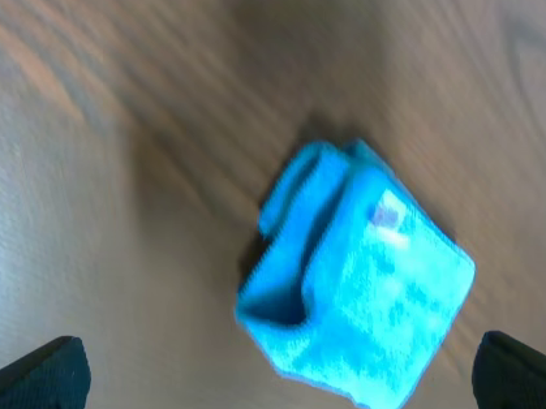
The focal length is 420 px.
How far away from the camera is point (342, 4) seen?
25.7cm

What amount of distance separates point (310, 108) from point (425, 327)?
155 mm

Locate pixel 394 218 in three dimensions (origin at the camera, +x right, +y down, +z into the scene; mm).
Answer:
(68, 8, 239)

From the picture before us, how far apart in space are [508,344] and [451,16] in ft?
0.925

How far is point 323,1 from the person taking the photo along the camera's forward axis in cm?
25.2

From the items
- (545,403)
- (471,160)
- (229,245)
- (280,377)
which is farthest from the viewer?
(471,160)

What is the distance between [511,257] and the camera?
0.362 metres

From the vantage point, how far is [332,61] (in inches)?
10.21

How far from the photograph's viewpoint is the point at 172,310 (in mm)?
233

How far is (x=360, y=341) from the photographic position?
0.790 ft

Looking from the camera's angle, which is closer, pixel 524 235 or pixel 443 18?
pixel 443 18

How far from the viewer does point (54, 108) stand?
0.640ft

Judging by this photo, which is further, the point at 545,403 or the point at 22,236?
the point at 22,236

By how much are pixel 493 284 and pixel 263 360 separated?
21.5 cm

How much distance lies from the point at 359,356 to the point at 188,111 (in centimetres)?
16.6

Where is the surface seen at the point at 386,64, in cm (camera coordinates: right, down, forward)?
(7.4, -9.2, 27.8)

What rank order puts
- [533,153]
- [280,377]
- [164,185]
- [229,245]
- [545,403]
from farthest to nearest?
1. [533,153]
2. [280,377]
3. [229,245]
4. [164,185]
5. [545,403]

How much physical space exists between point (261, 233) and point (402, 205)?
8.3cm

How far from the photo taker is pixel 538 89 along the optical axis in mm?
353

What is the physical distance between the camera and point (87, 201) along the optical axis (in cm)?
20.7

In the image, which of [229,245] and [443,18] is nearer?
[229,245]

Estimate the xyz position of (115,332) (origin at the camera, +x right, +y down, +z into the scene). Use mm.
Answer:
(-82, 67, 220)

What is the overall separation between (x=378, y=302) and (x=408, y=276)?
0.026 metres
